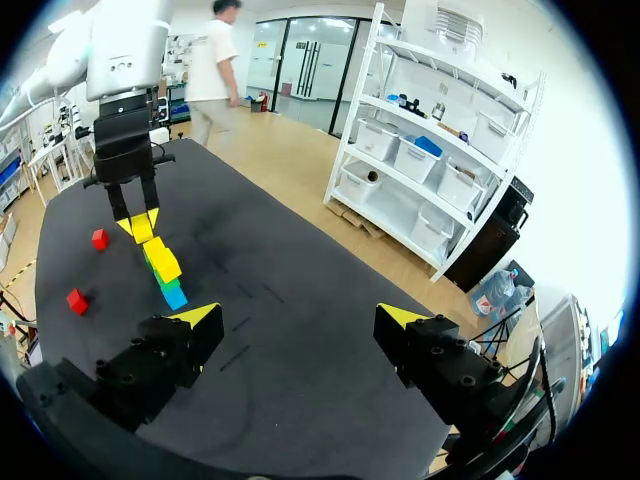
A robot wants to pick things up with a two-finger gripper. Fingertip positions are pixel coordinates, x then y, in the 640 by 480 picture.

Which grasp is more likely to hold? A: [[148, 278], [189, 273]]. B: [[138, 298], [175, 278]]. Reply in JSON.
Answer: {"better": "A", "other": "finger_hits_object"}

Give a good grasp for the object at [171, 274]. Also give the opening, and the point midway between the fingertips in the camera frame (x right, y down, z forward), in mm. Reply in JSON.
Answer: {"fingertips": [[149, 276], [182, 260]], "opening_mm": 59, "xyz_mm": [-204, 51, 255]}

